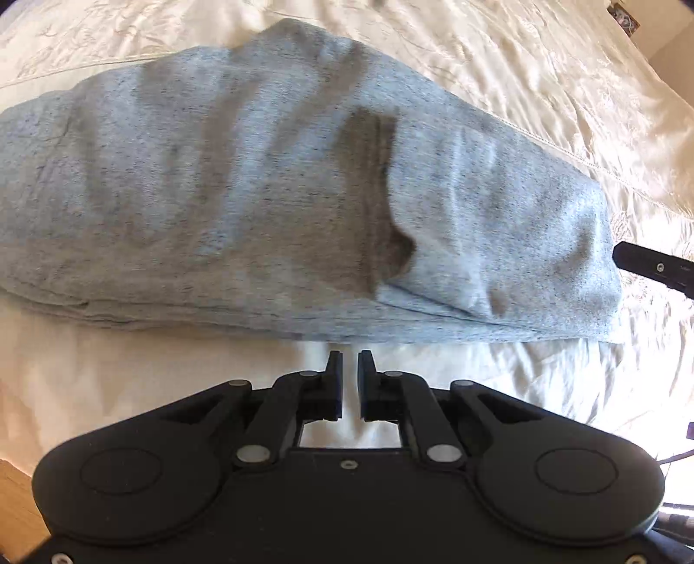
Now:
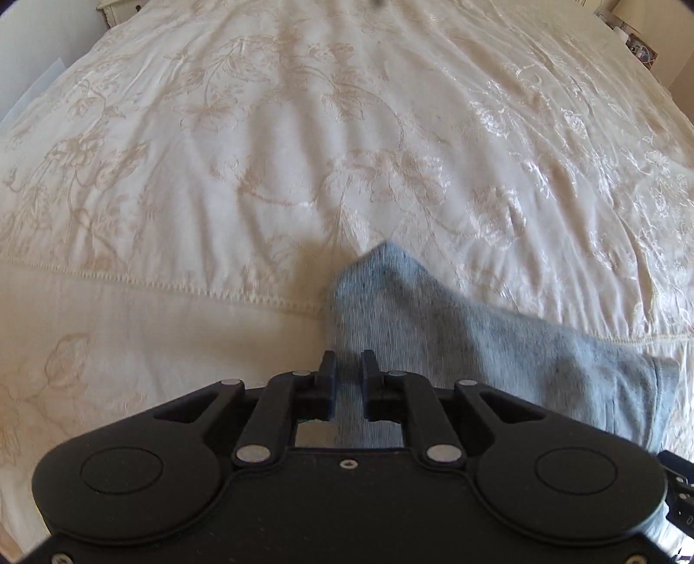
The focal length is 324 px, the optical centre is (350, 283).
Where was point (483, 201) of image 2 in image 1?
[442, 39]
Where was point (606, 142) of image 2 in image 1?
[556, 45]
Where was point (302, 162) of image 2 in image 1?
[313, 2]
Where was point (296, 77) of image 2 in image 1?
out of view
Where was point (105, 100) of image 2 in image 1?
out of view
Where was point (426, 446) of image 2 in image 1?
on the gripper
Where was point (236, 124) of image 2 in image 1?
out of view
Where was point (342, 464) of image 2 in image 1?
on the gripper
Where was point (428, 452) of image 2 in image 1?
on the gripper
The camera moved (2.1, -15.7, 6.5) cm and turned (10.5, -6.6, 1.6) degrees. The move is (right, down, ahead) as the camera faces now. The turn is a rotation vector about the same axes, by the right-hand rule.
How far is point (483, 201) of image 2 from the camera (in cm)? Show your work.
Same point in image 1: (442, 39)
Lens distortion: too large to triangulate
Depth ~ 24.6 cm
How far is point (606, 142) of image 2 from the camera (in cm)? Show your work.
Same point in image 1: (556, 45)
Lens distortion: too large to triangulate
Depth ~ 33.3 cm
